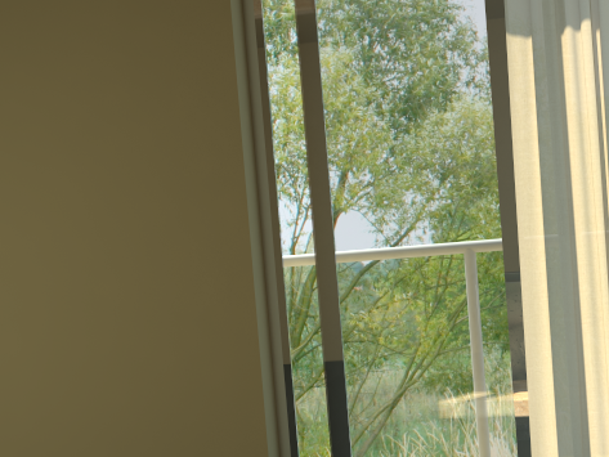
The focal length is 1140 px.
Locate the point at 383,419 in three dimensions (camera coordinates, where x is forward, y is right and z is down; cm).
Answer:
(376, 26, 63)

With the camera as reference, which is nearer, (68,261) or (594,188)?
(594,188)

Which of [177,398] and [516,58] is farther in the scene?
[177,398]

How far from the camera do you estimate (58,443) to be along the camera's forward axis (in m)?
3.81

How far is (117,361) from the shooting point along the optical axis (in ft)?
12.3

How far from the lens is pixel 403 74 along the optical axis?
374 centimetres

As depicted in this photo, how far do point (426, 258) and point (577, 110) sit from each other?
67 cm

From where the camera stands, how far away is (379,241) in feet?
12.3

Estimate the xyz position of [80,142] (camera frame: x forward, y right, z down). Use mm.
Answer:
(3776, -742, -285)

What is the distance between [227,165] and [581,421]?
4.45ft

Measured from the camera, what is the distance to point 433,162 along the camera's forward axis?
3.72 meters

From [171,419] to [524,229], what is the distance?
129cm

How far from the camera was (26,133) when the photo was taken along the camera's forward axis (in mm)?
3814

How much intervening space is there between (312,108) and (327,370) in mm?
868

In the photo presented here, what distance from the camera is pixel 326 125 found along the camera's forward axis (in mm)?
3789

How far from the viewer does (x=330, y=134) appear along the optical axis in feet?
12.4

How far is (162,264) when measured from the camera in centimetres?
373

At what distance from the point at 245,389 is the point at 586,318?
3.58 feet

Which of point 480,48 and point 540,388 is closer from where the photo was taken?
point 540,388

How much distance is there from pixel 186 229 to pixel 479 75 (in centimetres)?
106

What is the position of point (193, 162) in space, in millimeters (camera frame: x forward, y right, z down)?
(3702, -359, -211)
